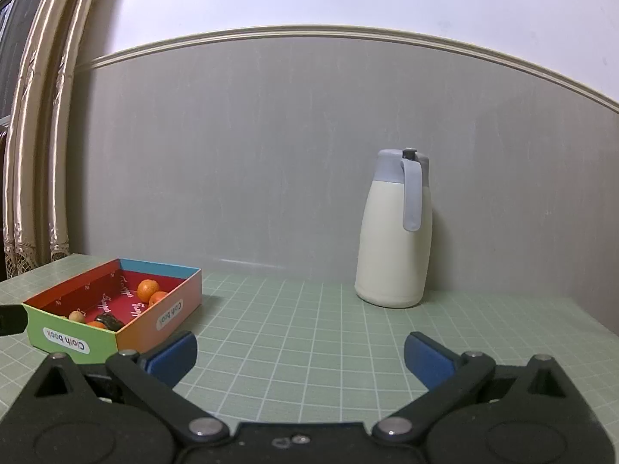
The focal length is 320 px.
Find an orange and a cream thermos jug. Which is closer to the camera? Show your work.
Orange: pixel (148, 288), depth ≈ 44.1 cm
Cream thermos jug: pixel (396, 219), depth ≈ 48.5 cm
Comparison: 44.1 < 48.5
Closer: orange
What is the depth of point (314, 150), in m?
0.61
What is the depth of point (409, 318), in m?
0.49
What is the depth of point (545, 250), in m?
0.58
